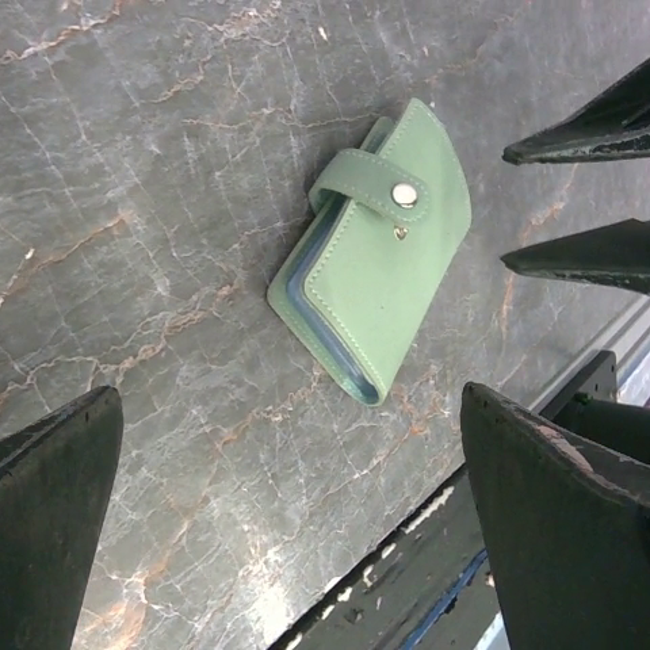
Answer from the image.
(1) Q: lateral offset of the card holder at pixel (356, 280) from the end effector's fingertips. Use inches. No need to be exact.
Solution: 1 inch right, roughly.
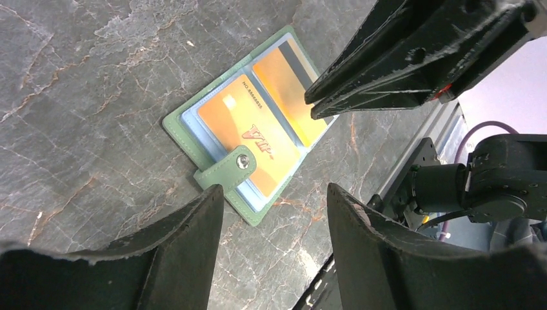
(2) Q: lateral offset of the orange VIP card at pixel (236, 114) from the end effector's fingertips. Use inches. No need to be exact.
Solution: 1 inch left, roughly.
